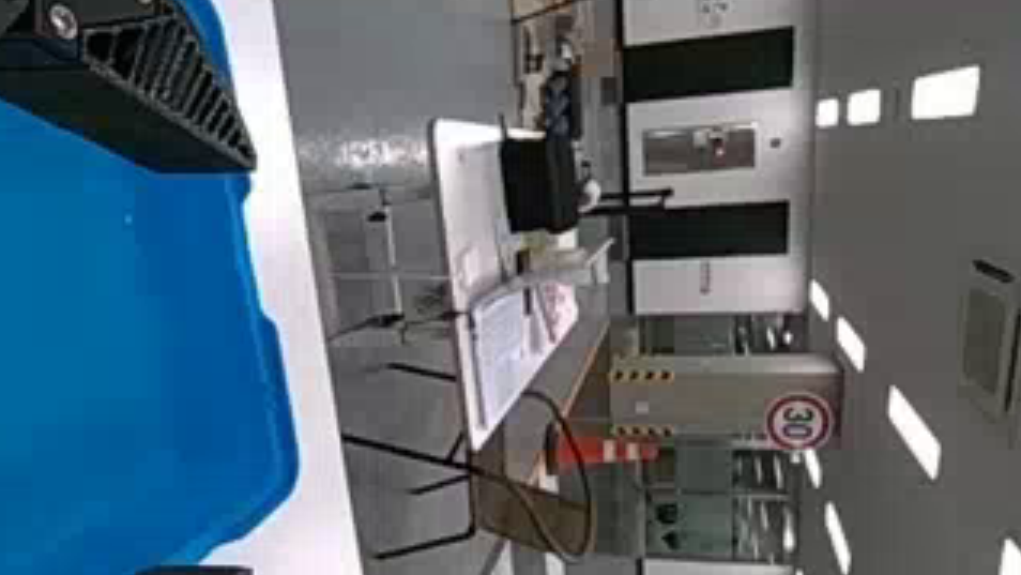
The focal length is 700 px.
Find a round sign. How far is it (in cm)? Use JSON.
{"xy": [797, 412], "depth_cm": 484.9}
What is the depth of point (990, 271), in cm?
383.2
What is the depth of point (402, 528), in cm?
271.0
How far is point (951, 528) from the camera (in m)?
4.48
